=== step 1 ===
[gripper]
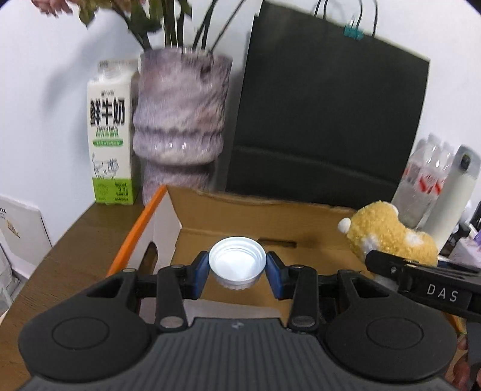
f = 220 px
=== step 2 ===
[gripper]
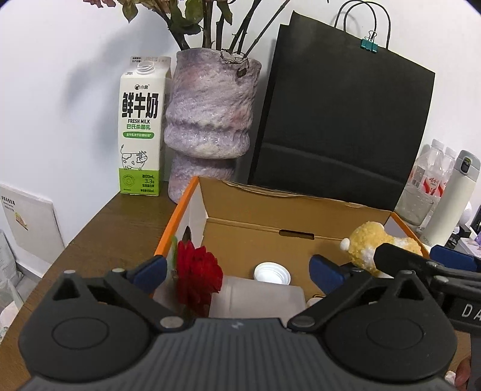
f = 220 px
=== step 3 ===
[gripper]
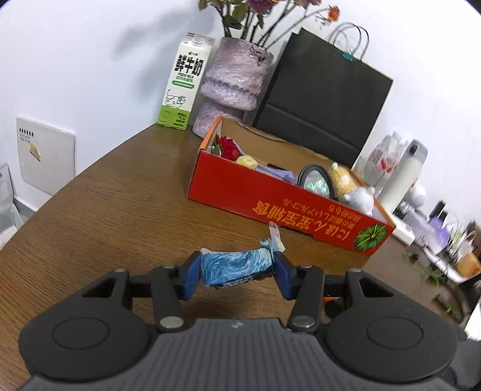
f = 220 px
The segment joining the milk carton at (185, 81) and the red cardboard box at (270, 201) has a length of 14 inches.
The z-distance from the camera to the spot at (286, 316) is 8 inches.
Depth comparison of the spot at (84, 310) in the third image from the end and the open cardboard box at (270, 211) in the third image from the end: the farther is the open cardboard box at (270, 211) in the third image from the end.
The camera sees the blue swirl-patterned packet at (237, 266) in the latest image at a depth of 5 inches.
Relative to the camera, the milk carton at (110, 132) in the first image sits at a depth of 11 inches.
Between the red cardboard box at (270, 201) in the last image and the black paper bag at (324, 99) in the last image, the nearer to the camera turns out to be the red cardboard box.
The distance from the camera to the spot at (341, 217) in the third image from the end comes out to 12 inches.
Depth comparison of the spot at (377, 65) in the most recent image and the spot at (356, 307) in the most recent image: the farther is the spot at (377, 65) in the most recent image.
